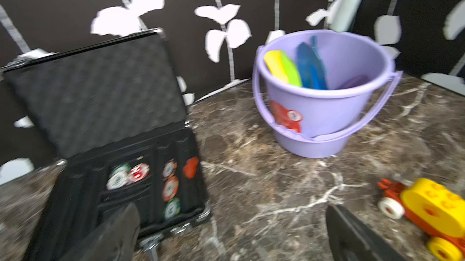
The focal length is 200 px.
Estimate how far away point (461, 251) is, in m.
0.244
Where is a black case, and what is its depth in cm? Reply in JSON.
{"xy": [99, 96], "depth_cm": 40.5}
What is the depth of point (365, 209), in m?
0.316
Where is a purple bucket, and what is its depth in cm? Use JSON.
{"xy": [315, 122], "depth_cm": 31.5}
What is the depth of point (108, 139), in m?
0.443
